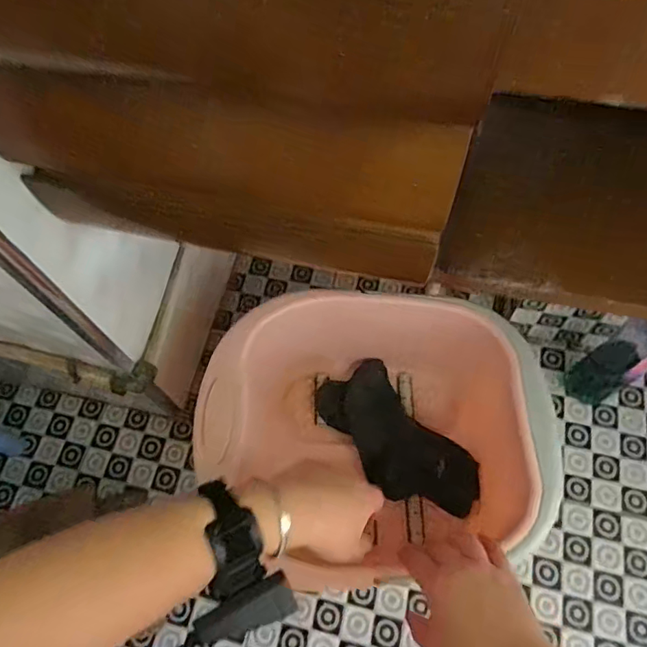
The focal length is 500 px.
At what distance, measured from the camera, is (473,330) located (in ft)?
2.156

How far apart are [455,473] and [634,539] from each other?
0.816ft

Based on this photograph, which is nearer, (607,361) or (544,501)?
(544,501)

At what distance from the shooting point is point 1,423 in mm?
781

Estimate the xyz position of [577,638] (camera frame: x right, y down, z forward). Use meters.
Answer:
(0.311, 0.386, 0.634)

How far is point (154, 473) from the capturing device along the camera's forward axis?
73.9cm

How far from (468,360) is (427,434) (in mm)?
117

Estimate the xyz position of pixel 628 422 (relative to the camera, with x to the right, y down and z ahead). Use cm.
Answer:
(44.5, 14.4, 75.4)

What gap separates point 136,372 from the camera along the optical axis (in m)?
0.590

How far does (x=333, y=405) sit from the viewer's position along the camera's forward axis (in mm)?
752

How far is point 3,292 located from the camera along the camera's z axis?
0.487 m

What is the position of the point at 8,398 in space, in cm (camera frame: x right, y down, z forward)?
(-50.0, 12.0, 78.9)

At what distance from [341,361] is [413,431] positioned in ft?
0.511

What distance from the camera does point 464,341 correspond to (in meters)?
0.676

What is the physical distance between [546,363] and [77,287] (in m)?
0.678

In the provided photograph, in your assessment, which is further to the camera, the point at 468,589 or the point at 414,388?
the point at 414,388

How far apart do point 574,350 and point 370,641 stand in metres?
0.512

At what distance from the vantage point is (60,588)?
297 mm

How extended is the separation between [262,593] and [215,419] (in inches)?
8.64

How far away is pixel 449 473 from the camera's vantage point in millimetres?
682

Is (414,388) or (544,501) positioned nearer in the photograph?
(544,501)

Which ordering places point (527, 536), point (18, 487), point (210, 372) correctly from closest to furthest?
point (527, 536) → point (210, 372) → point (18, 487)

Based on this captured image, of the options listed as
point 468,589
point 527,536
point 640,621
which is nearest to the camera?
point 468,589
